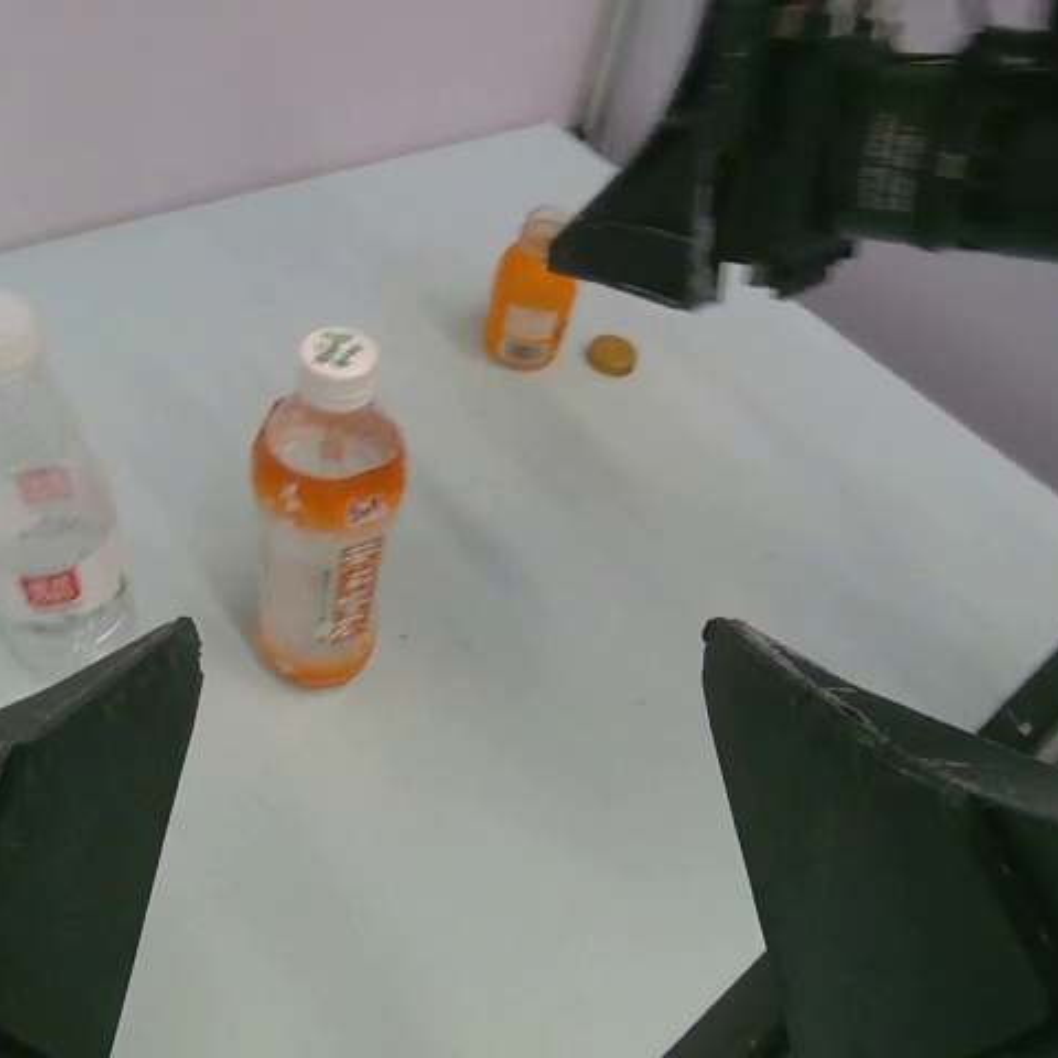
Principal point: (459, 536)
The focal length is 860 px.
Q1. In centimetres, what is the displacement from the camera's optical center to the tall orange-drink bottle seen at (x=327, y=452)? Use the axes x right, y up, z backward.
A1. (-5.3, 3.3, -34.4)

